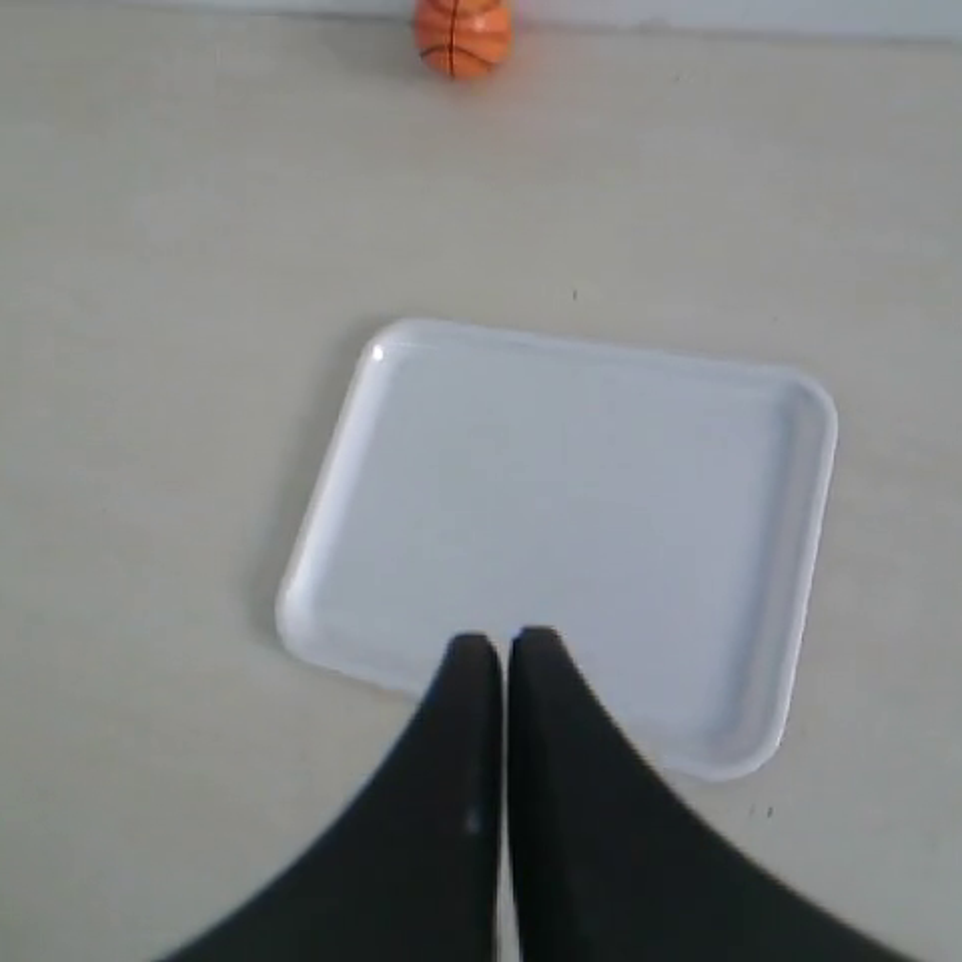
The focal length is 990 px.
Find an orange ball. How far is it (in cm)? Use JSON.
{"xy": [465, 35], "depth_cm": 59.8}
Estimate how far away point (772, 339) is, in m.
0.52
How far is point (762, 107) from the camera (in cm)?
57.3
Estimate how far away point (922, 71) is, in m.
0.55
